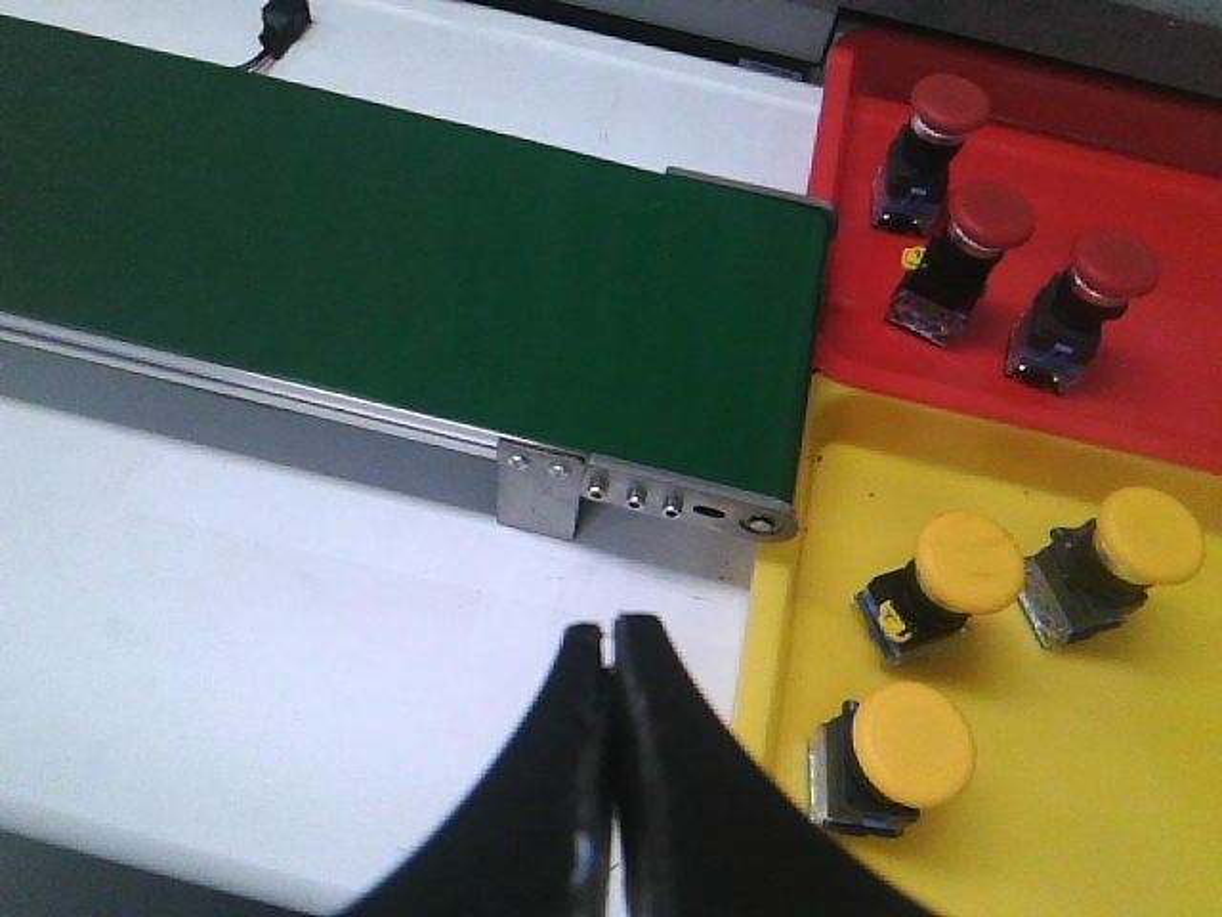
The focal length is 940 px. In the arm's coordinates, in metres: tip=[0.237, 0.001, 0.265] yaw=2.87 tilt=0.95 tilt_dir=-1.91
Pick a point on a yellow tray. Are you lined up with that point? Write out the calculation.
Yellow tray: pixel (1108, 824)
Where the gripper would land, going straight down: below the image
Gap right in the image ~ 0.205 m
Gap up in the image ~ 0.039 m
Image right, in the arm's axes = (cos(yaw), sin(yaw)) = (cos(2.87), sin(2.87)) = (-0.963, 0.268)
Image up, in the arm's axes = (-sin(yaw), cos(yaw)) = (-0.268, -0.963)
Move = gap right * image right + gap up * image up = 0.205 * (-0.963, 0.268) + 0.039 * (-0.268, -0.963) = (-0.208, 0.017) m
Goal = tip + move = (0.237, 0.001) + (-0.208, 0.017) = (0.029, 0.018) m
Distance to move = sqrt((-0.208)**2 + 0.017**2) = 0.209 m
Lined up (within 0.02 m)? 0.209 >= 0.02, so no
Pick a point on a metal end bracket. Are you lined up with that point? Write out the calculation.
Metal end bracket: pixel (545, 488)
Where the gripper would land, going straight down: below the image
Gap right in the image ~ -0.011 m
Gap up in the image ~ 0.149 m
Image right, in the arm's axes = (cos(yaw), sin(yaw)) = (cos(2.87), sin(2.87)) = (-0.963, 0.268)
Image up, in the arm's axes = (-sin(yaw), cos(yaw)) = (-0.268, -0.963)
Move = gap right * image right + gap up * image up = -0.011 * (-0.963, 0.268) + 0.149 * (-0.268, -0.963) = (-0.029, -0.146) m
Goal = tip + move = (0.237, 0.001) + (-0.029, -0.146) = (0.208, -0.145) m
Distance to move = sqrt((-0.029)**2 + (-0.146)**2) = 0.149 m
Lined up (within 0.02 m)? 0.149 >= 0.02, so no
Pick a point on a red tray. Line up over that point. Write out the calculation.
Red tray: pixel (1165, 392)
Where the gripper would land, going straight down: below the image
Gap right in the image ~ 0.291 m
Gap up in the image ~ 0.239 m
Image right, in the arm's axes = (cos(yaw), sin(yaw)) = (cos(2.87), sin(2.87)) = (-0.963, 0.268)
Image up, in the arm's axes = (-sin(yaw), cos(yaw)) = (-0.268, -0.963)
Move = gap right * image right + gap up * image up = 0.291 * (-0.963, 0.268) + 0.239 * (-0.268, -0.963) = (-0.344, -0.152) m
Goal = tip + move = (0.237, 0.001) + (-0.344, -0.152) = (-0.107, -0.151) m
Distance to move = sqrt((-0.344)**2 + (-0.152)**2) = 0.376 m
Lined up before the move (within 0.02 m)? 0.376 >= 0.02, so no
